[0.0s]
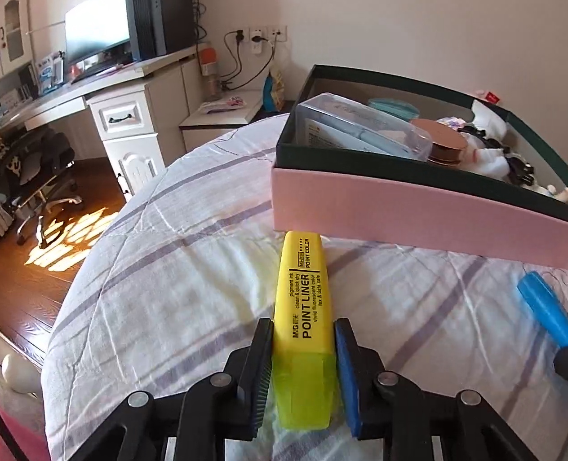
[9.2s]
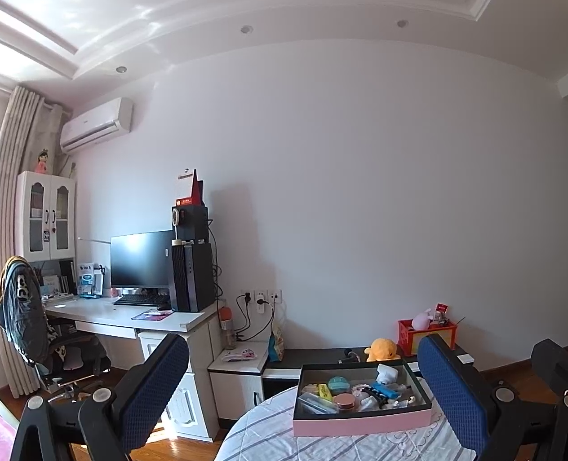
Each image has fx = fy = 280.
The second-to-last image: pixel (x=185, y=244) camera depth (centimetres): 16.0
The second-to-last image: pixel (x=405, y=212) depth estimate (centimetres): 14.5
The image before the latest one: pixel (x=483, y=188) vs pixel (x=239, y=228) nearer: pixel (x=483, y=188)
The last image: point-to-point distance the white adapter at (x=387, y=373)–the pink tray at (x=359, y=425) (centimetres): 20.3
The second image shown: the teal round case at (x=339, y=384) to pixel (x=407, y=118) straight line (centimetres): 168.5
